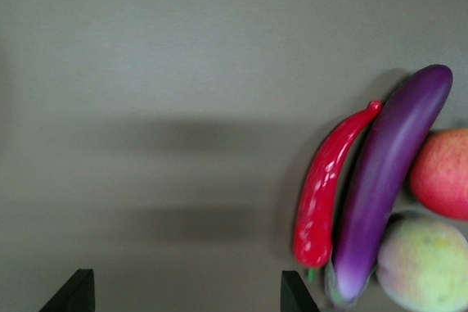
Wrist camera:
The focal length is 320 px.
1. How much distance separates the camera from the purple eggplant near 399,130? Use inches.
Close to 9.9 in.
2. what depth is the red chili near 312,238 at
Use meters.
Maybe 0.280 m.
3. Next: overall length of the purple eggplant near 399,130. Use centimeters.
I'd put the purple eggplant near 399,130 at 21.5 cm.
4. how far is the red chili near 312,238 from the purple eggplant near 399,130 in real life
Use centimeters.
~11.5 cm
